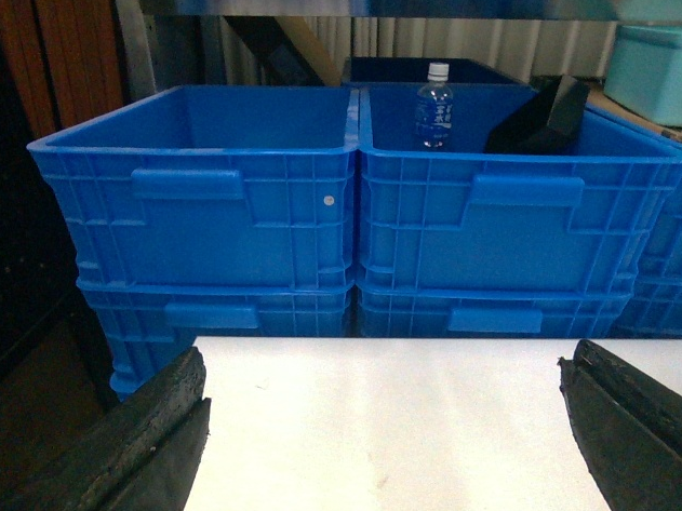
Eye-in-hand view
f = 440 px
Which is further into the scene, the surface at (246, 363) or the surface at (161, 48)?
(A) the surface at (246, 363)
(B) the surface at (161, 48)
B
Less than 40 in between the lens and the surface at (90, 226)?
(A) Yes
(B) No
A
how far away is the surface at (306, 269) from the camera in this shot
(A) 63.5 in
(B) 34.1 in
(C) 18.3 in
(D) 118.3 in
C
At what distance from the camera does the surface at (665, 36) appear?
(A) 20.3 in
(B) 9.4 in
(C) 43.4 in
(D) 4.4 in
A
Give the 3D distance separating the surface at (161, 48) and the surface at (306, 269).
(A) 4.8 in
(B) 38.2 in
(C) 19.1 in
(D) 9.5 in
C
